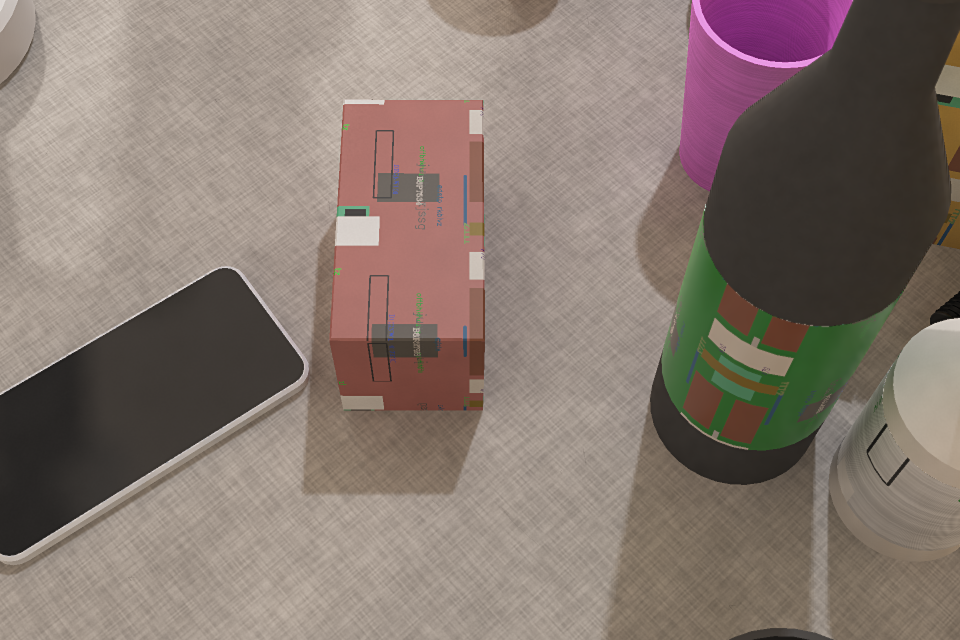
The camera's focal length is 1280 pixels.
What's the 3D distance the cup located at (x=739, y=74) to the box located at (x=410, y=256), in millimetres? Return JSON.
Answer: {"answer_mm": 162}
Work out how far pixel (x=417, y=568) is from pixel (x=358, y=485). (in millimetres) Return JSON.
Answer: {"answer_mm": 47}
I'd like to know which is nearer the camera: pixel (x=680, y=187) or the cup located at (x=739, y=74). Return JSON.
Answer: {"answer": "cup located at (x=739, y=74)"}
Camera-to-box located at (x=410, y=256) range, in millimetres? Return JSON.
Answer: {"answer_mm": 542}
What is the distance between the camera and pixel (x=417, y=568), in millimetres? Return JSON.
Answer: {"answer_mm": 550}
Depth to pixel (x=358, y=485), please. (in millimetres) Return JSON.
Answer: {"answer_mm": 568}
Depth to pixel (x=516, y=383), please. (in millimetres) Return JSON.
Answer: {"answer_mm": 593}
